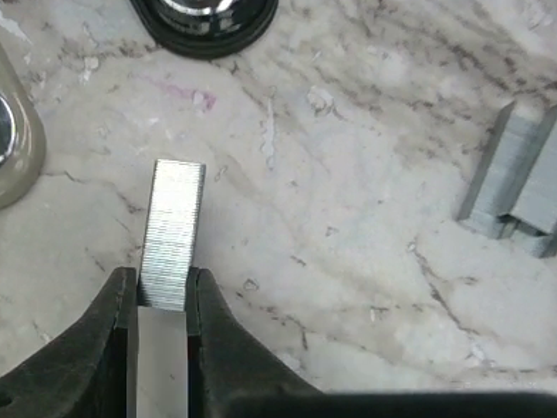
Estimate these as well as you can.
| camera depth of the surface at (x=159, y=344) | 17 centimeters |
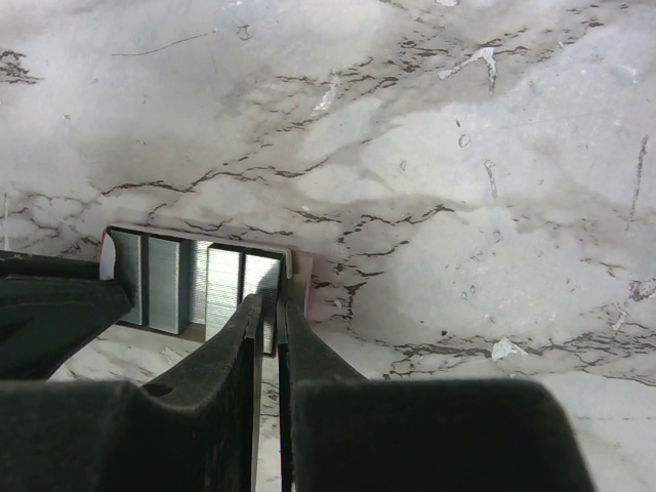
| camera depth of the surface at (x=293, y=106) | 14 centimeters |
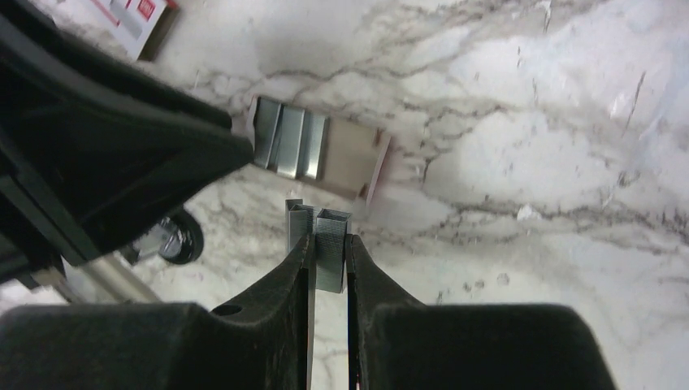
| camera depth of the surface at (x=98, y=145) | 12 centimeters |
